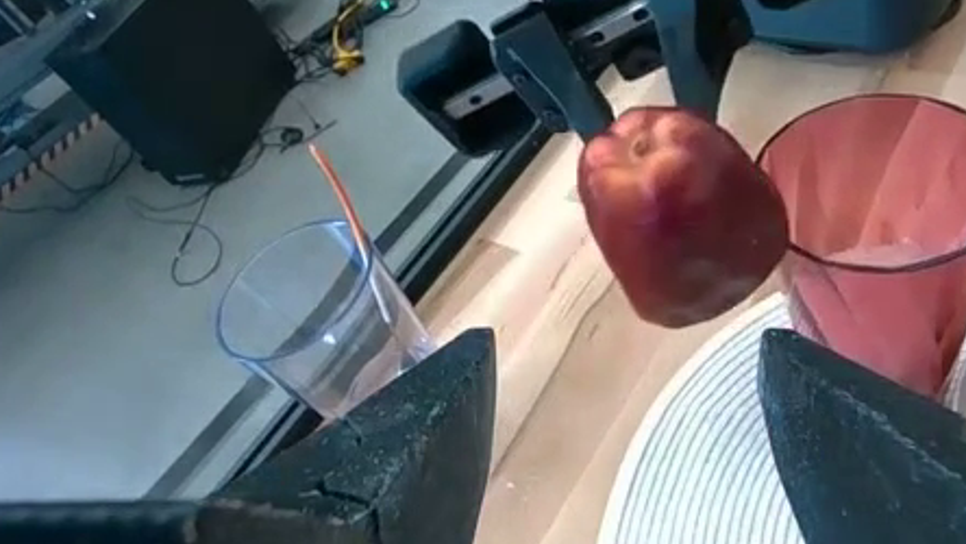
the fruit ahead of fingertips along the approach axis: 9.0 cm
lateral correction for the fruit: right
